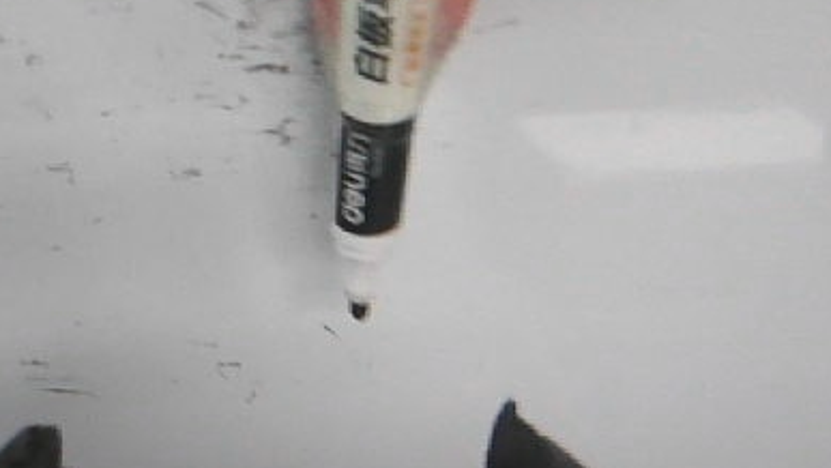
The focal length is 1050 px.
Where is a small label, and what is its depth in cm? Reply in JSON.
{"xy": [372, 166], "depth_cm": 19.5}
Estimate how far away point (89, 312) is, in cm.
26.3
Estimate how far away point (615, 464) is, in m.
0.300
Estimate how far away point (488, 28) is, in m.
0.205
